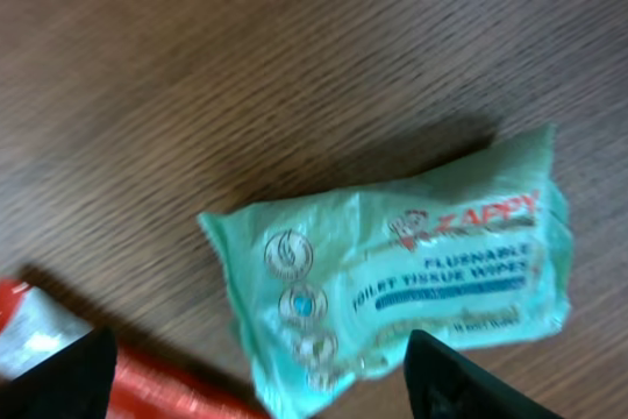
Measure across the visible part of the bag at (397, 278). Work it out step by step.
True size ≈ 11.3 cm
Opposite edges: (237, 319), (570, 234)
Size in pixels = √((570 − 237)² + (319 − 234)²) = 344 px
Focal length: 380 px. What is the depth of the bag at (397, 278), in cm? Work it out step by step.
Depth = focal length × true size / size in pixels = 380 × 11.3 / 344 = 12.5 cm
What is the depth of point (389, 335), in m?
0.121
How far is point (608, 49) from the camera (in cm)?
13.9
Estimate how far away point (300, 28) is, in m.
0.125
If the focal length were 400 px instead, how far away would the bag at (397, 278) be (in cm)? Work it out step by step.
Depth = focal length × true size / size in pixels = 400 × 11.3 / 344 = 13.1 cm
